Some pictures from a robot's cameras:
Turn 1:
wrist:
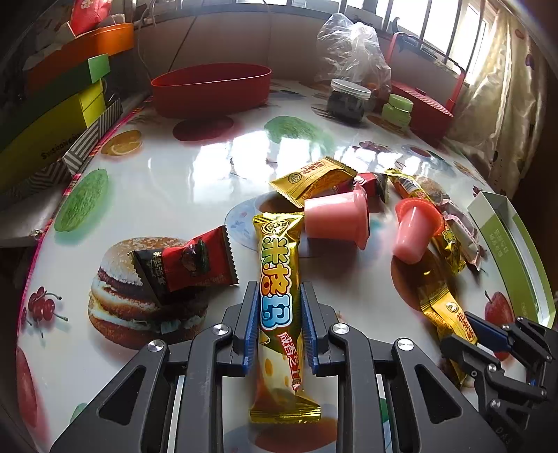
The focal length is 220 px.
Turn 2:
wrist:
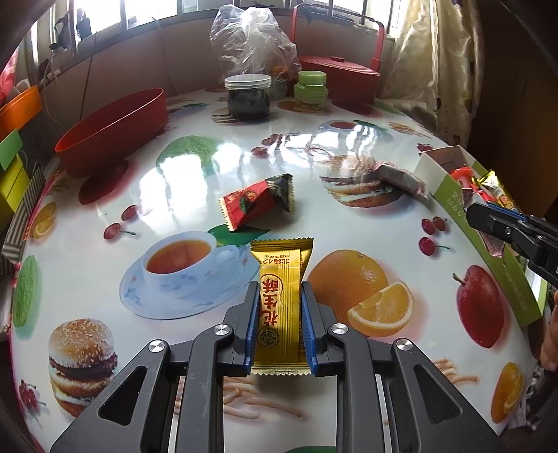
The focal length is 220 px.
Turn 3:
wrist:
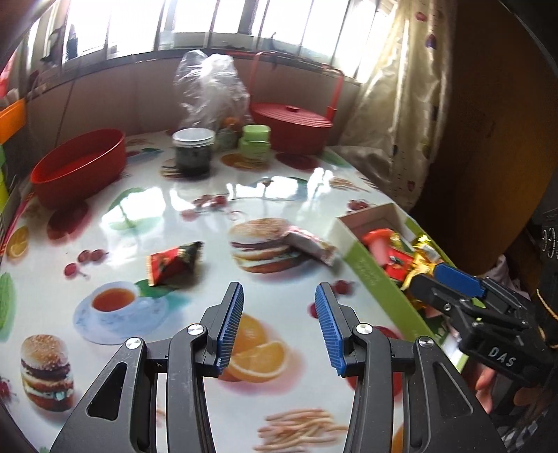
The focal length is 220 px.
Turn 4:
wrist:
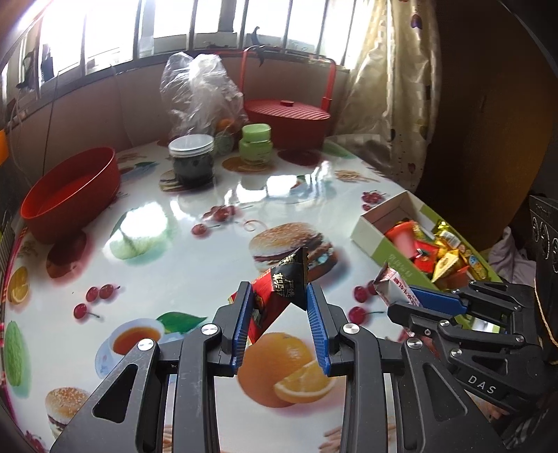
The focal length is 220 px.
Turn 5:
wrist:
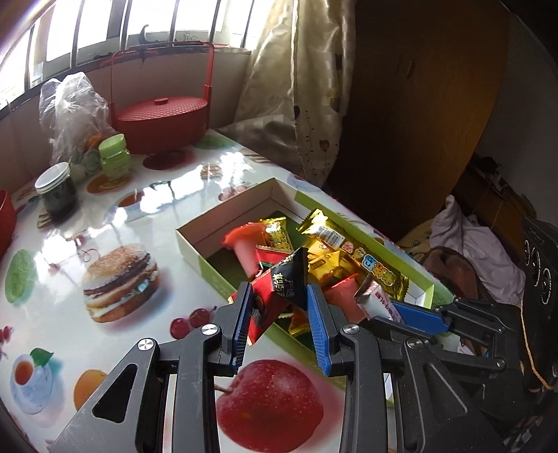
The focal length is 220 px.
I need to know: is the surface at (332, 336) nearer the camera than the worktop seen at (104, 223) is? Yes
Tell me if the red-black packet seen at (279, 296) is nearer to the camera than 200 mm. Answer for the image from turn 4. Yes
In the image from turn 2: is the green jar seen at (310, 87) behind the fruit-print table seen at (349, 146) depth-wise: Yes
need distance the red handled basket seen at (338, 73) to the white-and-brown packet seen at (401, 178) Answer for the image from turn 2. 295 mm or so.
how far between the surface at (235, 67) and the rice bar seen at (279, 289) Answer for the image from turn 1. My estimate is 461 mm.
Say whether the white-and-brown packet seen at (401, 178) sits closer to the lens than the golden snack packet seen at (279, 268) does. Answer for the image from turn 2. No
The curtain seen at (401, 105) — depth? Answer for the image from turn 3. The curtain seen at (401, 105) sits about 543 mm away.
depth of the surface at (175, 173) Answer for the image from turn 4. 301 mm, roughly.
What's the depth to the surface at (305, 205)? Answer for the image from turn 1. Roughly 145 mm from the viewpoint.
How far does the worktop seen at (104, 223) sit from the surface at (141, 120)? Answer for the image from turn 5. Roughly 208 mm in a straight line.
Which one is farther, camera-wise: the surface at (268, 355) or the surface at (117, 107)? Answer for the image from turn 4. My answer is the surface at (117, 107).
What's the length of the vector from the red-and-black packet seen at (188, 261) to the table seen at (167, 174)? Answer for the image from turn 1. Best guess: 122 mm.
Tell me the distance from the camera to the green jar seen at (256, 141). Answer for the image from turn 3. Somewhere near 366 mm.
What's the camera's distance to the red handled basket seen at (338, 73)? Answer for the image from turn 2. That's 326 mm.
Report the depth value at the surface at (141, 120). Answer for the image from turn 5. Looks like 291 mm.
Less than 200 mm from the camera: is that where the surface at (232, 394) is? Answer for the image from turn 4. Yes
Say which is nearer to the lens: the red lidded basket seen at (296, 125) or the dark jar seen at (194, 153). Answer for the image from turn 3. the dark jar
